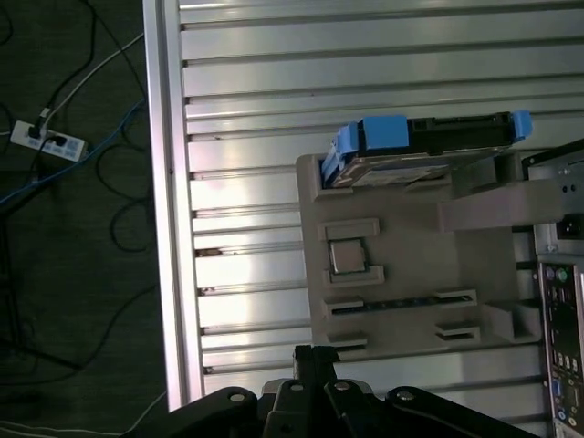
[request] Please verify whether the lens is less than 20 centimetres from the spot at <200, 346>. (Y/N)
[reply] N.
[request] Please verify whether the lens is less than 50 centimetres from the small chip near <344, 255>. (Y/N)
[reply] Y.
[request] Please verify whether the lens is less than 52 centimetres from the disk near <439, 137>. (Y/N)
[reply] Y.
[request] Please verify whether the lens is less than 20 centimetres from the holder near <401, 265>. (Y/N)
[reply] N.
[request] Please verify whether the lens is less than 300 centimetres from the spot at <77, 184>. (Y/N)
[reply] Y.
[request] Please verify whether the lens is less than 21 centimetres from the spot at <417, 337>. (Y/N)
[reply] N.
